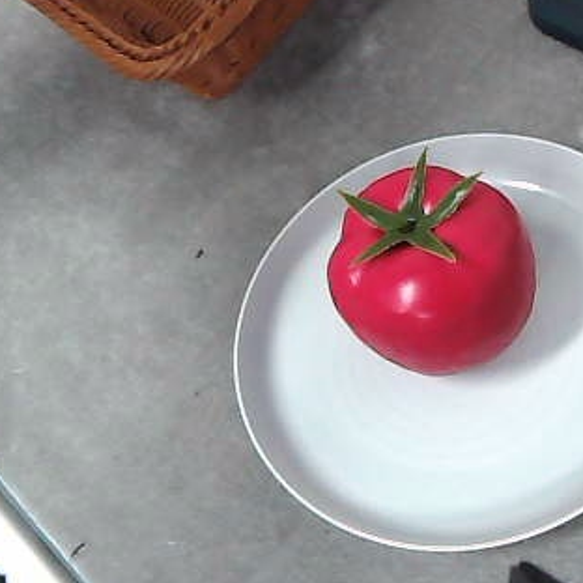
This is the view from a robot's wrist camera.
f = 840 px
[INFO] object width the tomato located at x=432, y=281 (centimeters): 7.5
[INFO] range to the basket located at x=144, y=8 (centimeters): 50.2
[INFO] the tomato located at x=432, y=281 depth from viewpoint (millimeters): 303
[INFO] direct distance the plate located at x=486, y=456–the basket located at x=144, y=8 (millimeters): 341
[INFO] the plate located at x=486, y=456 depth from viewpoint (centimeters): 33.7
